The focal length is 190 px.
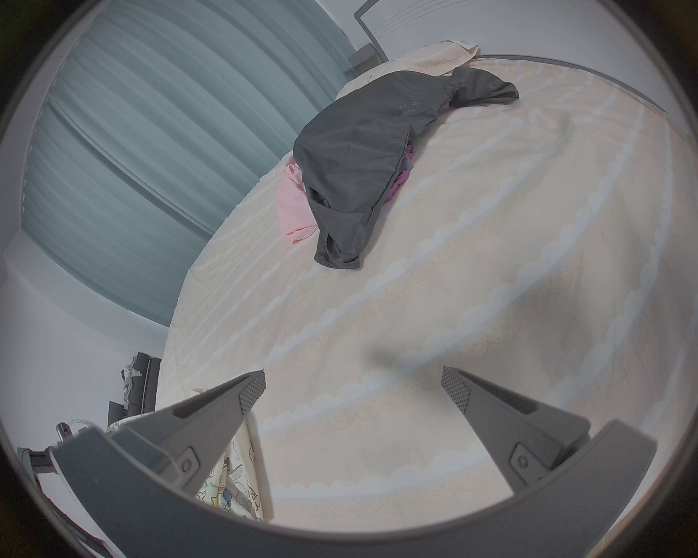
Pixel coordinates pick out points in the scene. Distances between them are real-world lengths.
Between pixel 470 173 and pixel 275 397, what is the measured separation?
33.6 centimetres

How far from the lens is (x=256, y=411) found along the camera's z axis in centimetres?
18.8

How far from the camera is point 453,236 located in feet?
0.512

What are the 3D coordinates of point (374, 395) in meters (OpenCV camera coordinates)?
(0.021, 0.088, 0.130)

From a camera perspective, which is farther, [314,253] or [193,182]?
[193,182]

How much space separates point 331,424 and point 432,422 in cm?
8.4

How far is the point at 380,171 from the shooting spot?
8.43 inches

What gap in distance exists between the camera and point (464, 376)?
6.6cm

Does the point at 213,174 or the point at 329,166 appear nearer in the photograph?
the point at 329,166

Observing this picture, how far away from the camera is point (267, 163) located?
1142 mm

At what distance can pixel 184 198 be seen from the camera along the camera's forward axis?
3.561 feet

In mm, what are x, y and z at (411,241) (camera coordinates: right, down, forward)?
(64, -39, 182)

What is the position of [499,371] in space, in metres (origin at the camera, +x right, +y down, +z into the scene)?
(0.095, 0.057, 0.091)

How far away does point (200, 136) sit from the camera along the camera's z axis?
0.856 metres

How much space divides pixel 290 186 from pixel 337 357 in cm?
27.7

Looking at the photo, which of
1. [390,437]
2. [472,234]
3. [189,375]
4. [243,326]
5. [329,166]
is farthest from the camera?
[189,375]

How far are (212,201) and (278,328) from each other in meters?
1.487

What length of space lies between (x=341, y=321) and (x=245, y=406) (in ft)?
0.402

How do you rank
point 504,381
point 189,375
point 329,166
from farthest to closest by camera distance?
point 189,375, point 329,166, point 504,381

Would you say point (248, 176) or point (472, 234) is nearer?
point (472, 234)

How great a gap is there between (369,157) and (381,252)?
0.135 meters

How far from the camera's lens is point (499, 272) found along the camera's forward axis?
11.9cm

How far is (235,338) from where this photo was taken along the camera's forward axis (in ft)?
0.955
